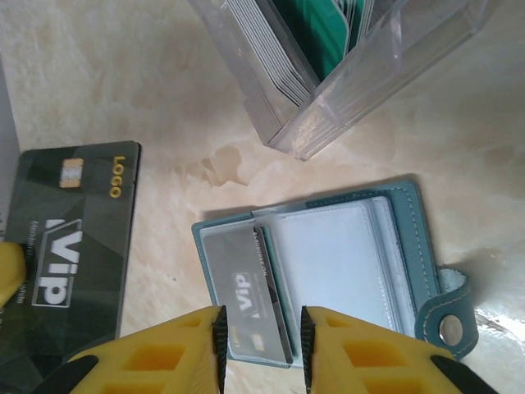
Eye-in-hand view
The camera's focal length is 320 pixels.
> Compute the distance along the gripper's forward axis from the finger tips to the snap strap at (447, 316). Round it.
0.02 m
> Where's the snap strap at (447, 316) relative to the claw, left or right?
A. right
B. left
A. right
